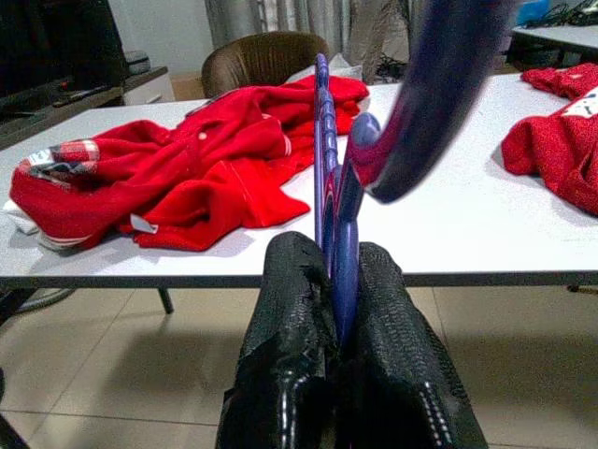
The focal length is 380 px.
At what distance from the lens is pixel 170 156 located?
426 mm

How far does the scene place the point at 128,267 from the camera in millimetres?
351

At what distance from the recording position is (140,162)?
0.421 m

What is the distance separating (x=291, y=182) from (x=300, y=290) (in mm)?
411

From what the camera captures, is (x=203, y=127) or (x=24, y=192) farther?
(x=203, y=127)

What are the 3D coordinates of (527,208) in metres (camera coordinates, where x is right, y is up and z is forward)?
(0.224, 0.014, 0.370)

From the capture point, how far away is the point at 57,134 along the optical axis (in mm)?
824

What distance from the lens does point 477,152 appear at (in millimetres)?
496

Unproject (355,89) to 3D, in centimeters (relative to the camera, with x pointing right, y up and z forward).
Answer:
(10.5, 24.7, 70.4)

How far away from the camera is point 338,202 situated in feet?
0.253

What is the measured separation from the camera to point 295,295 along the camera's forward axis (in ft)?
0.215

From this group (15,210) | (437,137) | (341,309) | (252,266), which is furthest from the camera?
(15,210)

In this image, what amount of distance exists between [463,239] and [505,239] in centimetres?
3.4

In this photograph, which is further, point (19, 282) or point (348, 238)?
point (19, 282)

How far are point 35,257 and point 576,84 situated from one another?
32.44 inches

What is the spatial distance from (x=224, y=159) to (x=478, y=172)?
0.299 metres

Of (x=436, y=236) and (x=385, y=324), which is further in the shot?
(x=436, y=236)

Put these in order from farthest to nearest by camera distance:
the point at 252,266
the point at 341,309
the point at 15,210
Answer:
1. the point at 15,210
2. the point at 252,266
3. the point at 341,309

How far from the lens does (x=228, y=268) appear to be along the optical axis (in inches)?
13.01

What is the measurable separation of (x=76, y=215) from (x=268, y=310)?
354 millimetres

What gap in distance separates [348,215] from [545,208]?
0.371 m

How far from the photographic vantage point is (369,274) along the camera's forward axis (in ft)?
0.244

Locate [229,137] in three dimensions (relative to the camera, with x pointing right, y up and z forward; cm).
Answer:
(-8.5, 10.4, 46.6)
